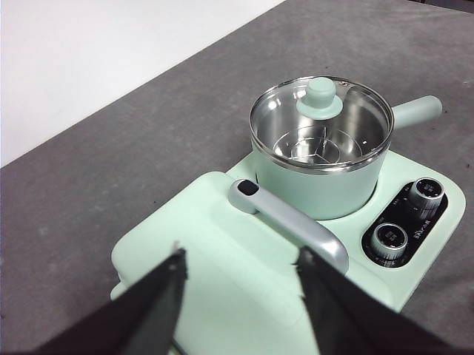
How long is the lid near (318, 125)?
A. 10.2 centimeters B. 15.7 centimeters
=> B
